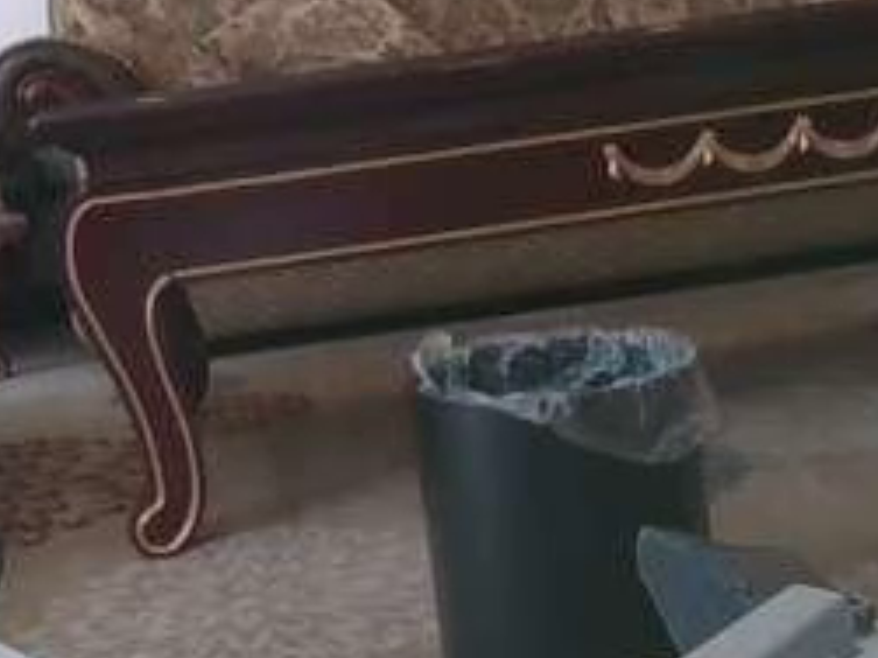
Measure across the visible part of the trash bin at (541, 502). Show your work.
Actual span: about 19.9 cm
Edge pixels: (424, 505), (701, 498)
Span in pixels = sqrt((701 - 424)^2 + (505 - 498)^2) = 277 px
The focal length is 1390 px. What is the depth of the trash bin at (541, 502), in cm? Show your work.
Depth = focal length * actual span / span in pixels = 1390 * 19.9 / 277 = 99.9 cm
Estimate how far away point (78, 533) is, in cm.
169.6
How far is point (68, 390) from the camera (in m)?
2.61
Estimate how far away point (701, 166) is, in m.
1.55
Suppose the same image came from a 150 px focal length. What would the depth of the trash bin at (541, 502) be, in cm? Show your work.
Depth = focal length * actual span / span in pixels = 150 * 19.9 / 277 = 10.8 cm
